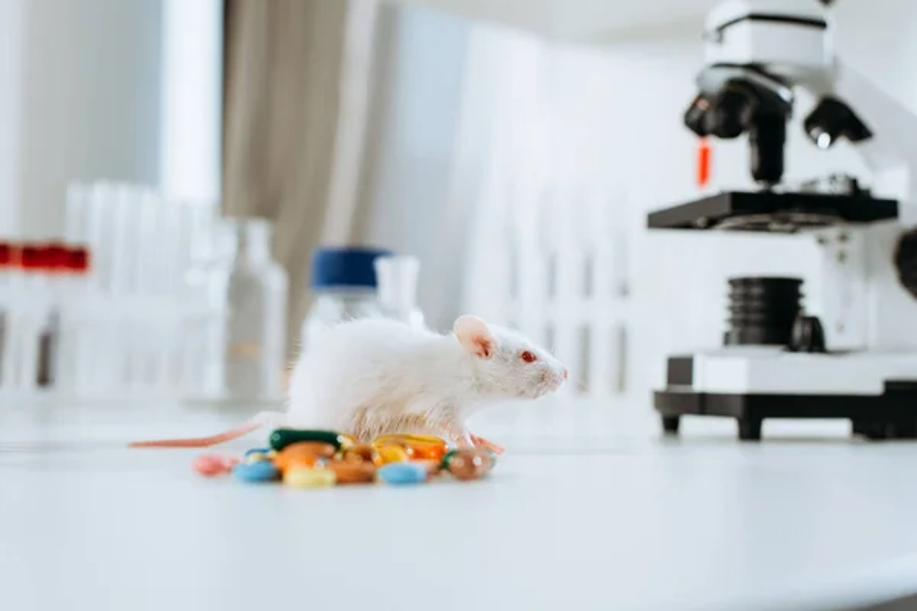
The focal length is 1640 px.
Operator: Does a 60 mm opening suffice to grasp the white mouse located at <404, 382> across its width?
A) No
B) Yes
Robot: B
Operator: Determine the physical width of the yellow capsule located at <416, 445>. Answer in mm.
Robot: 7 mm.
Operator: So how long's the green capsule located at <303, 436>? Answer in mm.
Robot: 21 mm.
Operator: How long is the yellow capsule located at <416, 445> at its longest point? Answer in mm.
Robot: 21 mm.
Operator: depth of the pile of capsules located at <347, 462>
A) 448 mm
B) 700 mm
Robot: A
